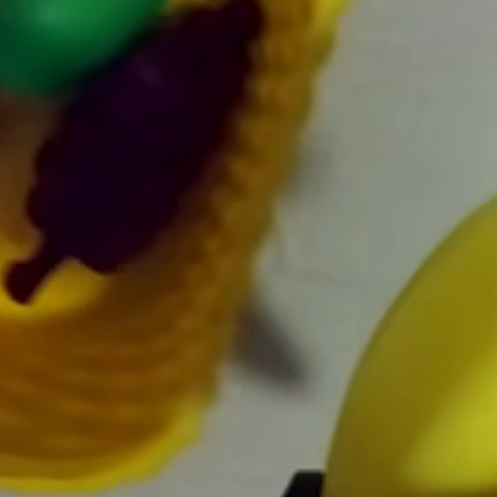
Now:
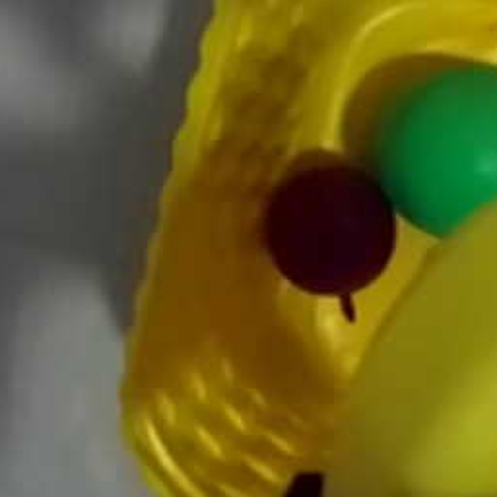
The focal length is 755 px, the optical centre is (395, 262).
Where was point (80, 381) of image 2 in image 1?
out of view
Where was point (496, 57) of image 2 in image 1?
out of view
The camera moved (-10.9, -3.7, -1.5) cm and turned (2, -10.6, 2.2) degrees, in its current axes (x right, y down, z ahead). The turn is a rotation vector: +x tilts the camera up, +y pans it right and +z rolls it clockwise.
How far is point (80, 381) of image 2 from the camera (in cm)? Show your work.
Same point in image 1: out of view, so can't triangulate
Estimated depth ≈ 34.1 cm
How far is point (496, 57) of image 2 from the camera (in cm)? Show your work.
Same point in image 1: out of view, so can't triangulate
Estimated depth ≈ 30.3 cm
